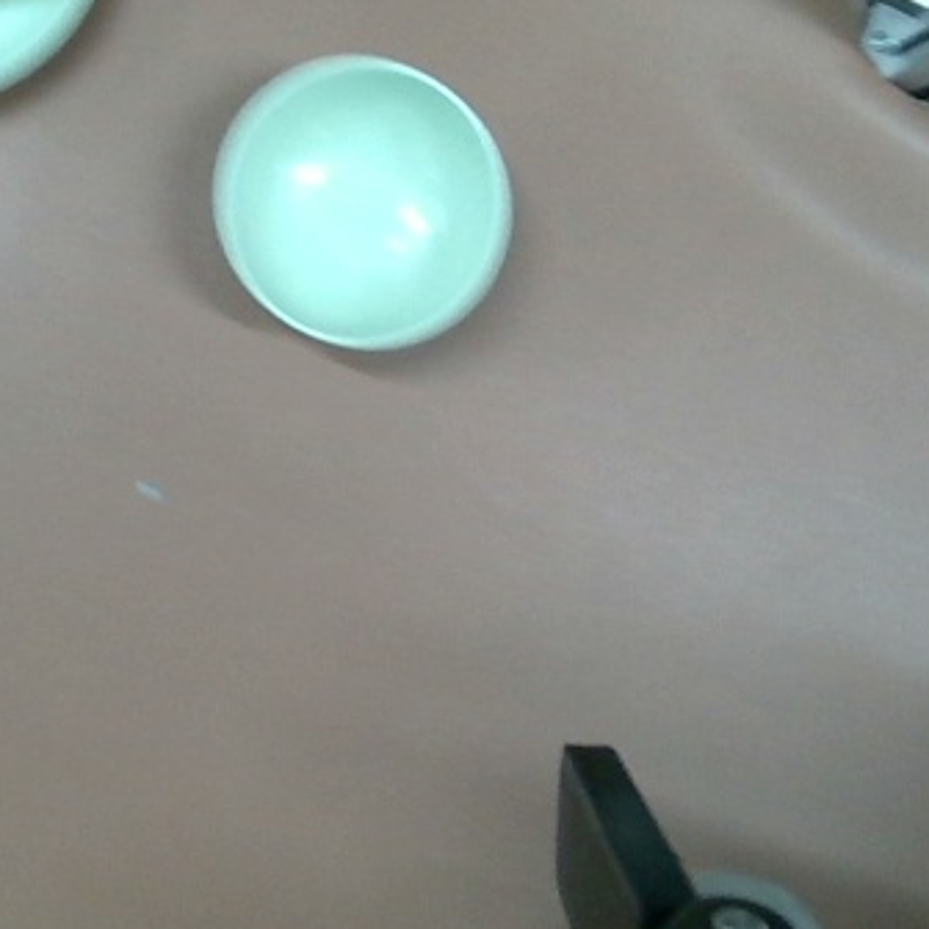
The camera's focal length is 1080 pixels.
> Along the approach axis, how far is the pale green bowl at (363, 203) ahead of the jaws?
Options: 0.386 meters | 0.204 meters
0.386 meters
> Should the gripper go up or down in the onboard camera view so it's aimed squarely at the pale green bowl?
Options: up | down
up
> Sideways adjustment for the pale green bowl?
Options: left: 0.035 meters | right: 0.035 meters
right: 0.035 meters
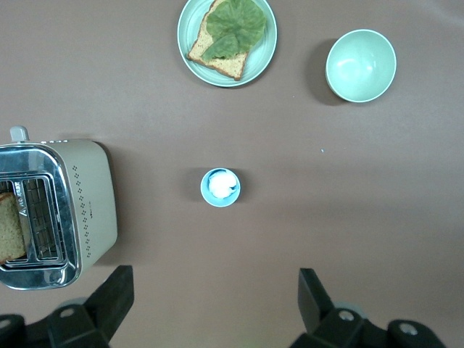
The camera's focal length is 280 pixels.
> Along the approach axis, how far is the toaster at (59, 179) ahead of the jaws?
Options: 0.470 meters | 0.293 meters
0.293 meters
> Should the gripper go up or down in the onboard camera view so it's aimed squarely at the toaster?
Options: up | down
up
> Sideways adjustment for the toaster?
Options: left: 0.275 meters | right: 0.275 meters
left: 0.275 meters
